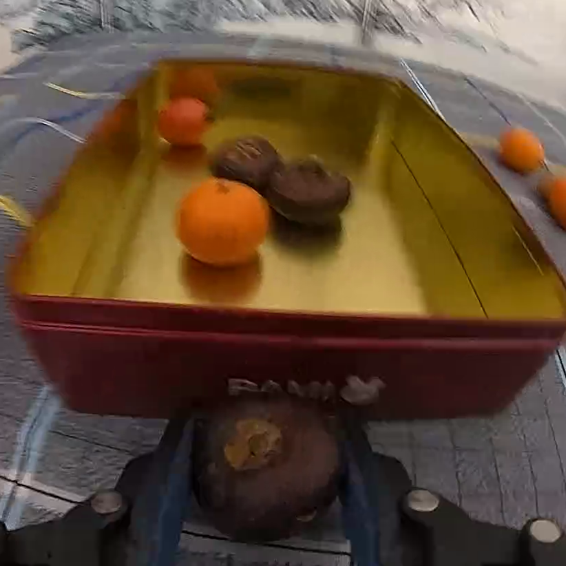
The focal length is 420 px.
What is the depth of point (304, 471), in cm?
8.9
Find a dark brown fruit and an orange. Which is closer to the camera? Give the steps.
Dark brown fruit: at (266, 459), depth ≈ 9.1 cm
Orange: at (220, 217), depth ≈ 16.2 cm
Compare the depths: 9.1 < 16.2
Closer to the camera: dark brown fruit
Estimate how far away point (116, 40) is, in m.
0.510
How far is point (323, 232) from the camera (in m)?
0.205
